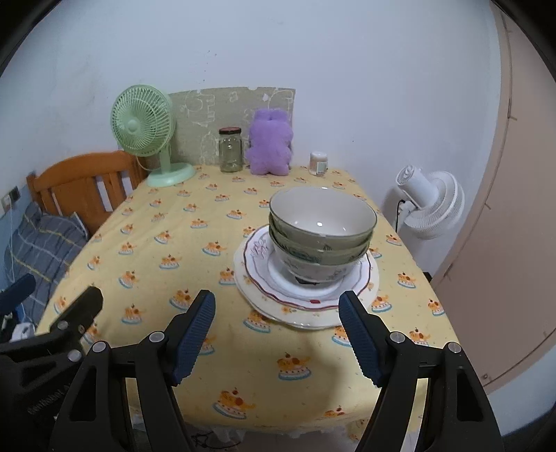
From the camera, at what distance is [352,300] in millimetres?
101

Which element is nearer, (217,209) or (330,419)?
(330,419)

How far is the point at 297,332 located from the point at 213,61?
757 millimetres

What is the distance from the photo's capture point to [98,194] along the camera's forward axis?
28.08 inches

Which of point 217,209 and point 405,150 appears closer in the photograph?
point 217,209

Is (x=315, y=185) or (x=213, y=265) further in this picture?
(x=315, y=185)

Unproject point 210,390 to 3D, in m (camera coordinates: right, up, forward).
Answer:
(-0.072, -0.164, 0.181)

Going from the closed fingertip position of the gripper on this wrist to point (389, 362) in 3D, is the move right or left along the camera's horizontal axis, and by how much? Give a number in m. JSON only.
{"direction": "right", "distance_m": 0.041}

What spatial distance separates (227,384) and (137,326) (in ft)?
0.483

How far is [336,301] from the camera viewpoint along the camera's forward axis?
0.760 feet

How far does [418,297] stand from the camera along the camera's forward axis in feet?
0.956

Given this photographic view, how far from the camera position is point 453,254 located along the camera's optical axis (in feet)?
3.133

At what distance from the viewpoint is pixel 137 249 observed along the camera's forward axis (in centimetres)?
34.8

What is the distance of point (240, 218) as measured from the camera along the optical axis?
44.2 cm

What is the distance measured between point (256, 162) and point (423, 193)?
0.571 meters

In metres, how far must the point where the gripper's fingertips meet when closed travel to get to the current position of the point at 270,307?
0.109

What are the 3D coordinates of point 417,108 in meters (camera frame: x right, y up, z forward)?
(0.544, 0.505, 0.583)

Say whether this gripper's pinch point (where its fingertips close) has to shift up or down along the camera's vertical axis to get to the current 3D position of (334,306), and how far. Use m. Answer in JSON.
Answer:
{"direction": "down", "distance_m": 0.039}

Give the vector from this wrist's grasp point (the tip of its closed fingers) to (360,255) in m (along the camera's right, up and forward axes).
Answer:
(0.090, 0.019, 0.091)

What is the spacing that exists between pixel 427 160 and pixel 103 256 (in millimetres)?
1136

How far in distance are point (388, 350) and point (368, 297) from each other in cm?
19.7

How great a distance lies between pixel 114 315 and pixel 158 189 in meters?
0.420

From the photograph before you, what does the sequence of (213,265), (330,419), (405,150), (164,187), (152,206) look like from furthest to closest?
(405,150), (164,187), (152,206), (213,265), (330,419)

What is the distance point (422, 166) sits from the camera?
73.3cm

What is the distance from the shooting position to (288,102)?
1.967 feet

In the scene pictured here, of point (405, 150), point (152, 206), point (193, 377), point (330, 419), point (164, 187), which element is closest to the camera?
point (330, 419)

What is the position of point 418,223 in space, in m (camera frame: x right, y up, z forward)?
(0.506, 0.053, 0.642)
